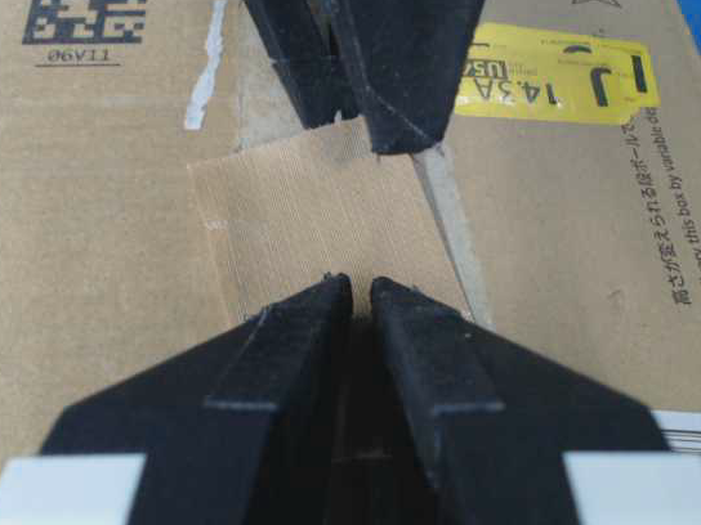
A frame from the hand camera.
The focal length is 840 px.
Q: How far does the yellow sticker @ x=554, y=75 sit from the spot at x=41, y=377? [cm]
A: About 14.5 cm
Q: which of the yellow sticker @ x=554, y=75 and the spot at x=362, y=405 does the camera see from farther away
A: The yellow sticker @ x=554, y=75
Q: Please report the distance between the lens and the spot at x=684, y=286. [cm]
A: About 18.5 cm
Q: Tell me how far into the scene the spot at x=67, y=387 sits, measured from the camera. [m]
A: About 0.161 m
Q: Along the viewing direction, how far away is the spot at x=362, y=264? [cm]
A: About 18.2 cm
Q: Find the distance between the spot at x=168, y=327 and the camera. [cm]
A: About 16.9 cm
